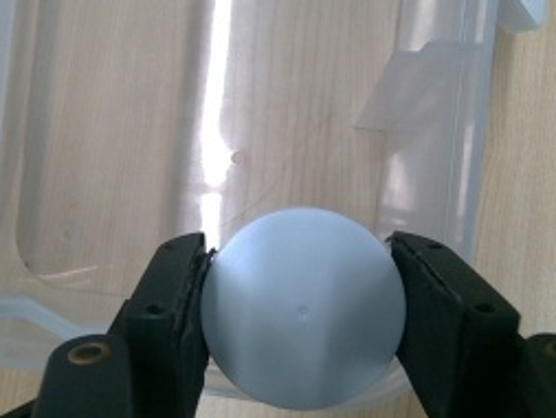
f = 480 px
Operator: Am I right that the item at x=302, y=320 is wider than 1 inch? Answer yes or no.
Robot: Yes
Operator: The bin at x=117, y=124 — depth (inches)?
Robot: I'd estimate 9.2 inches.
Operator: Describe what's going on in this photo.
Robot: A black gripper has a round, pale blue-grey object between its two fingers. Beneath it is a clear plastic container, which sits on a light wood-grain surface. Light reflects in a bright streak off the container.
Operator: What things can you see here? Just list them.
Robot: Black gripper fingers, a round pale object, a clear plastic container, a wood-grain surface
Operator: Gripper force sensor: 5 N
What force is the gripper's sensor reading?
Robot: The gripper's force sensor reads 5 N.
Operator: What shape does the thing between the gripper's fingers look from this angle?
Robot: Round, like a circle
